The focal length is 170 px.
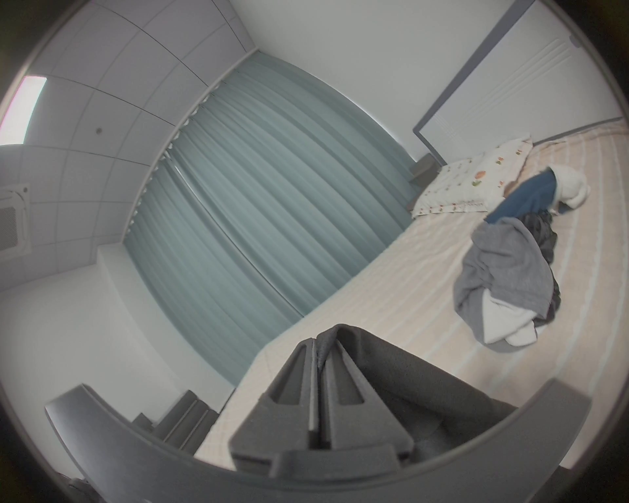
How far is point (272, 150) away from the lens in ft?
4.48

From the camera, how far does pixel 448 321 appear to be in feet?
1.01

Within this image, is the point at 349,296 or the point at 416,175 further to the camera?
the point at 416,175

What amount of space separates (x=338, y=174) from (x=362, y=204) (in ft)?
1.07

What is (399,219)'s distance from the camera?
133.2 centimetres

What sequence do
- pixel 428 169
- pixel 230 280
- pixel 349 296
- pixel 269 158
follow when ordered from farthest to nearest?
pixel 230 280 > pixel 269 158 > pixel 428 169 > pixel 349 296

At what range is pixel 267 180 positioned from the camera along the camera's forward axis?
4.622ft

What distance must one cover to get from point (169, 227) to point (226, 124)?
132.4cm

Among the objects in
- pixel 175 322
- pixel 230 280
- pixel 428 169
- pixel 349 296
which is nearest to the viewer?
pixel 349 296

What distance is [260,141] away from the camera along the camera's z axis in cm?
136.3

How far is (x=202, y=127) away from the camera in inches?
54.94

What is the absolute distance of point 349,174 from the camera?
1.33 metres

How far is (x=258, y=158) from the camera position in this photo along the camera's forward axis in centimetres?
138.9

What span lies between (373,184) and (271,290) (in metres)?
1.31

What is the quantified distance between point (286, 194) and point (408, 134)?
3.614 ft

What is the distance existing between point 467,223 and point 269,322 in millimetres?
1726

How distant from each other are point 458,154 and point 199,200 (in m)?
2.20

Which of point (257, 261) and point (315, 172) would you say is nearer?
point (315, 172)

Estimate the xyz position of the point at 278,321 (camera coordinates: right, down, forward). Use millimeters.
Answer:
(-355, 691, 1599)

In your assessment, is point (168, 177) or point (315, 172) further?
point (168, 177)

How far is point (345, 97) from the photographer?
1197mm

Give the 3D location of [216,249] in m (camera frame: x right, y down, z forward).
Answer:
(-0.978, -0.028, 1.566)

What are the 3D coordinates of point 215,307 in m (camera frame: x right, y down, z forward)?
(-1.107, 0.624, 1.686)
